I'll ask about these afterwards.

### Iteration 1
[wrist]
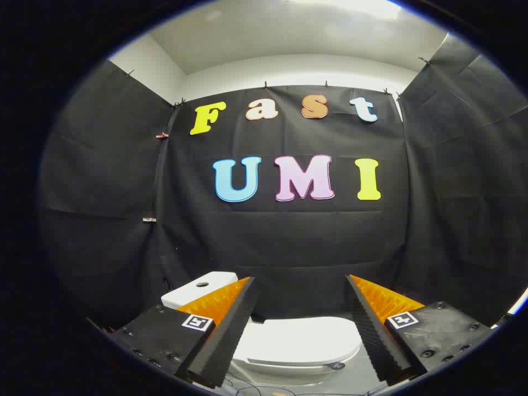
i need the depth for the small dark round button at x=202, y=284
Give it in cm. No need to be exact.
56 centimeters

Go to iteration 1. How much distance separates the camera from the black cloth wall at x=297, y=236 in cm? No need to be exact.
99 centimeters


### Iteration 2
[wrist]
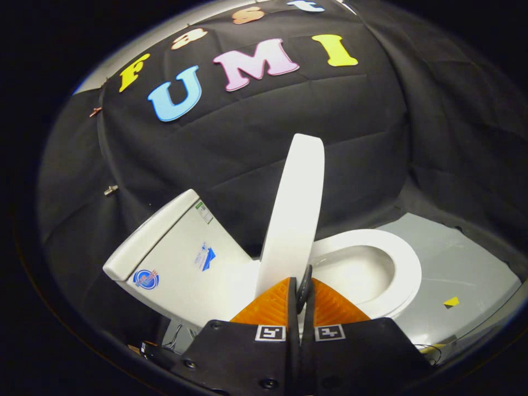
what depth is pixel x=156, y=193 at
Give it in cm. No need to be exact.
90 centimeters

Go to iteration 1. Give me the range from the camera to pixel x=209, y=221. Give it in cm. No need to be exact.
108 centimeters


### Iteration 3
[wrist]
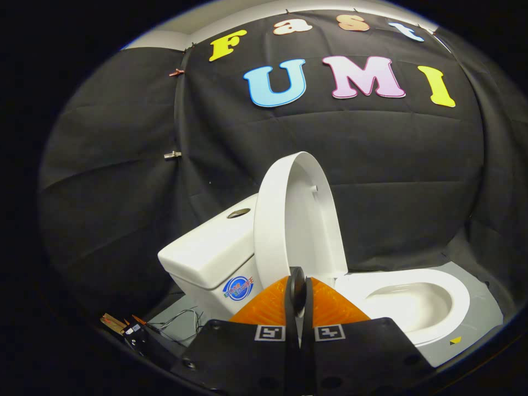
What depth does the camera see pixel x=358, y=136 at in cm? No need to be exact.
63 centimeters

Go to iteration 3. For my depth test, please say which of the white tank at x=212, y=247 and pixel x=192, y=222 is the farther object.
pixel x=192, y=222

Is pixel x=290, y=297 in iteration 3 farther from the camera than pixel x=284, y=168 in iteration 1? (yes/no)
no


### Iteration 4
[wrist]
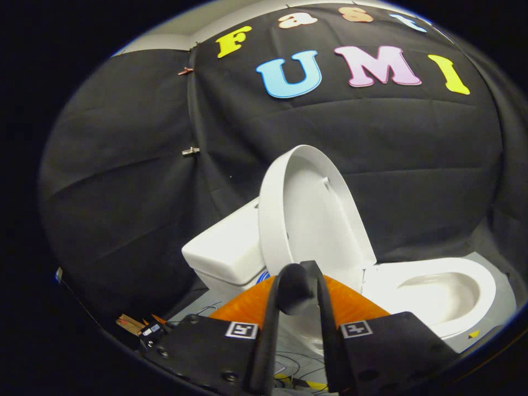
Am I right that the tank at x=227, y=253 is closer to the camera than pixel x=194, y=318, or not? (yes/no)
no

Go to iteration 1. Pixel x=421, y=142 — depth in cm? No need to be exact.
83 centimeters


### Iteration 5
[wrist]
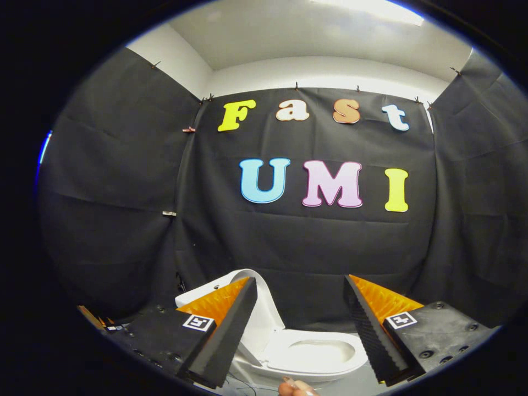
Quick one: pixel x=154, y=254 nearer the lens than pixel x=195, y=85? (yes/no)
yes

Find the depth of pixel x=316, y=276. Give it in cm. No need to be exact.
89 centimeters

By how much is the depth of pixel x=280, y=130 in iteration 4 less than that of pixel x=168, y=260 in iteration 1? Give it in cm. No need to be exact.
33 centimeters

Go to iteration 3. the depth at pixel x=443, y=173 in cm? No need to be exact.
51 centimeters

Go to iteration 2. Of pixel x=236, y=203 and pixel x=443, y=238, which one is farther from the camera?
pixel x=236, y=203

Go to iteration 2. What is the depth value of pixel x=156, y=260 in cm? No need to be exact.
26 centimeters

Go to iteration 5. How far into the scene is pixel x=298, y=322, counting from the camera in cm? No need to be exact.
87 centimeters

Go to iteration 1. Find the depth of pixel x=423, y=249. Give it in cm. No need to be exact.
71 centimeters

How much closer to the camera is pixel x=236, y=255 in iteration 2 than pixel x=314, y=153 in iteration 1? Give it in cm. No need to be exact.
62 centimeters

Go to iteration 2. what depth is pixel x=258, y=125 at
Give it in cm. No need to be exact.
73 centimeters

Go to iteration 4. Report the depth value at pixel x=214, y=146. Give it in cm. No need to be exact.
97 centimeters

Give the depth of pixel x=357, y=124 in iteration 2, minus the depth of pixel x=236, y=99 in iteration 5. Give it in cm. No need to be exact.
-67 centimeters

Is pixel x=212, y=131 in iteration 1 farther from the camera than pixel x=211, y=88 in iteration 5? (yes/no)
no

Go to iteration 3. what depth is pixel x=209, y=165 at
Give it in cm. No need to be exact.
95 centimeters

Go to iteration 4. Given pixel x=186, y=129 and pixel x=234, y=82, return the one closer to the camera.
pixel x=234, y=82

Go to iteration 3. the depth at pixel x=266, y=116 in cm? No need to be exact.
76 centimeters

